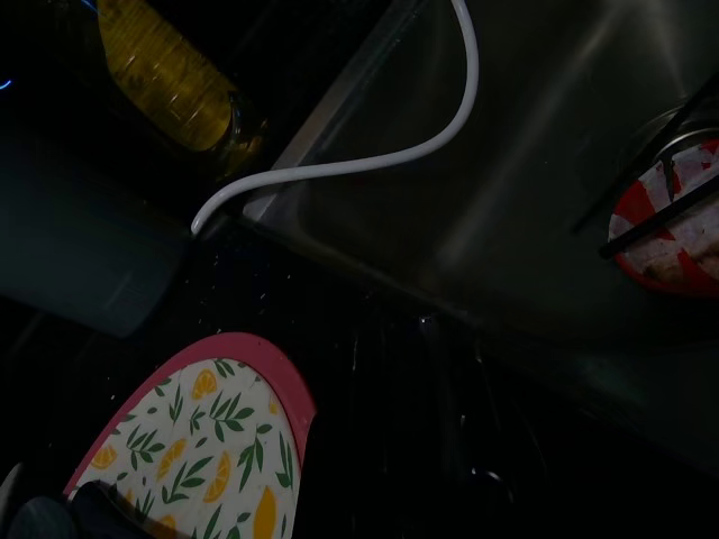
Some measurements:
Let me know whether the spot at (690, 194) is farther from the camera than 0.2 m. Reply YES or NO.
YES
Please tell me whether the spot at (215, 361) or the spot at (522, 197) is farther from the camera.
The spot at (522, 197)
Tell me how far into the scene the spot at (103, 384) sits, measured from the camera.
Around 0.319 m
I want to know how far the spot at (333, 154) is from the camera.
Around 0.365 m
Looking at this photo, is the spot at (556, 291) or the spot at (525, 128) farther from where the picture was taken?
The spot at (525, 128)
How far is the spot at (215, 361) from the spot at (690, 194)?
Around 0.309 m
